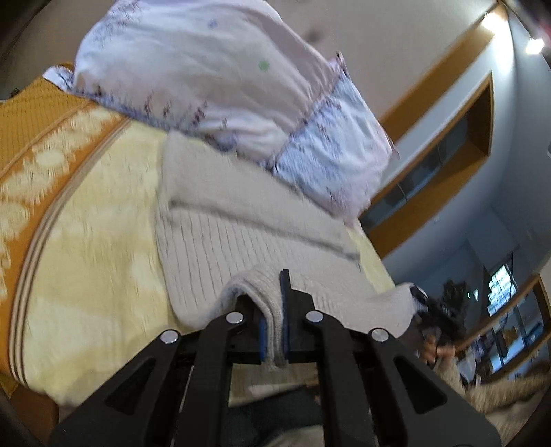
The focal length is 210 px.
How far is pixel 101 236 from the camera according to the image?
142 millimetres

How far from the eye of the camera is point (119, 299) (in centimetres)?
12.5

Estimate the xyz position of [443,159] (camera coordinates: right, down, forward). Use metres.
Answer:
(1.598, -0.619, 1.459)

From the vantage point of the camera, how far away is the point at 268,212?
0.38 m

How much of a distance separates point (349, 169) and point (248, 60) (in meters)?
0.40

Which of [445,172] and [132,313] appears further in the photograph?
[445,172]

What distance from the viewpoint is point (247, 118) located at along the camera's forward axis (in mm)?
393

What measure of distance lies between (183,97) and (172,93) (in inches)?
0.90

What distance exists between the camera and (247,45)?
0.27 m

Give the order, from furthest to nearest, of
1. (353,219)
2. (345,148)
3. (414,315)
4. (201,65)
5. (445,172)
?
(445,172) > (353,219) > (345,148) > (414,315) > (201,65)

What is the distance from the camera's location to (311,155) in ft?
1.68

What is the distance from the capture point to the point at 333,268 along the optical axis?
409mm

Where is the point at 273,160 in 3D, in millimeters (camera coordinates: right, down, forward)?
(-3, -157, 497)

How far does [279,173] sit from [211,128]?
0.20 m

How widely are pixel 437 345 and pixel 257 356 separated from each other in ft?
1.42

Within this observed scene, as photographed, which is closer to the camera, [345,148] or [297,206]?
[297,206]

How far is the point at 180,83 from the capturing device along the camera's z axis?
0.27m

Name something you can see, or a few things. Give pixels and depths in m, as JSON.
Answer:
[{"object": "cream ribbed knit garment", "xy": [241, 237], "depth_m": 0.280}, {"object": "lilac-and-white pillows", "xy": [214, 86], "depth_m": 0.307}, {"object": "pale yellow patterned bedspread", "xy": [96, 241], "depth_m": 0.136}]
